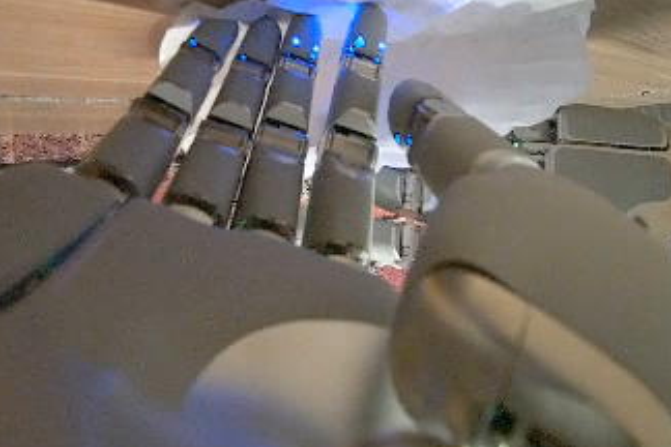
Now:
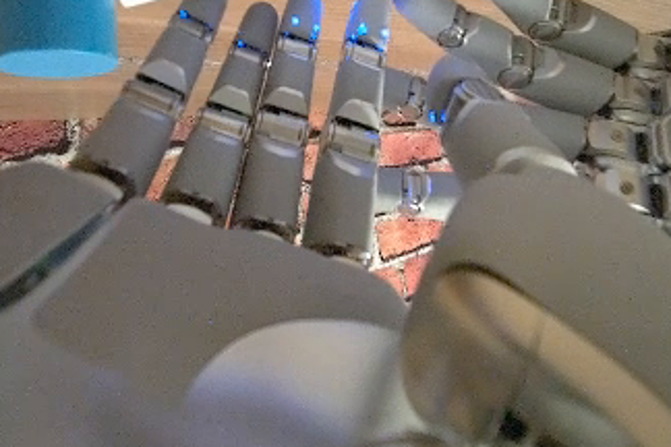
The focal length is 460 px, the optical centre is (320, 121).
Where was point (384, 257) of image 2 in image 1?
hidden
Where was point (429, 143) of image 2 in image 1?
hidden
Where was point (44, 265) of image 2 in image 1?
on the gripper
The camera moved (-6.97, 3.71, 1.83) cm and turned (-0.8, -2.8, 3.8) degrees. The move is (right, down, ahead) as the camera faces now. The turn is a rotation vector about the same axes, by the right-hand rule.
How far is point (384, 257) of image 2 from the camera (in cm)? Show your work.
In image 1: hidden, so can't triangulate
Estimated depth ≈ 77.2 cm
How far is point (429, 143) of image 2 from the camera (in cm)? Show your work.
In image 1: hidden, so can't triangulate
Estimated depth ≈ 89.0 cm
